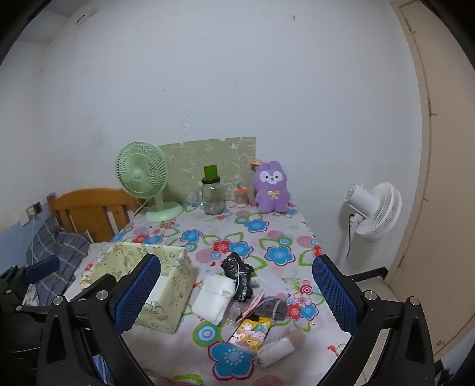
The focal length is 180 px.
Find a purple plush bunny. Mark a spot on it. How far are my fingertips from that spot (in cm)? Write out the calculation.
Where the fingertips would meet: at (237, 253), depth ≈ 12.9 cm
Purple plush bunny: at (272, 196), depth ≈ 68.3 cm
Forward = object depth - fingertip depth = 68.3 - 12.9 = 55.4 cm
Right of the fingertips ≈ 13.9 cm
Down from the fingertips ≈ -6.3 cm
Total distance = sqrt(forward^2 + right^2 + down^2) = sqrt(55.4^2 + 13.9^2 + (-6.3)^2) = 57.5 cm
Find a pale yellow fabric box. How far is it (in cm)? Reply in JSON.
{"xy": [160, 314], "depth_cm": 23.1}
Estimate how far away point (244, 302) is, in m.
0.309
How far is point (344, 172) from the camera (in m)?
0.776
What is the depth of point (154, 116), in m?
0.704
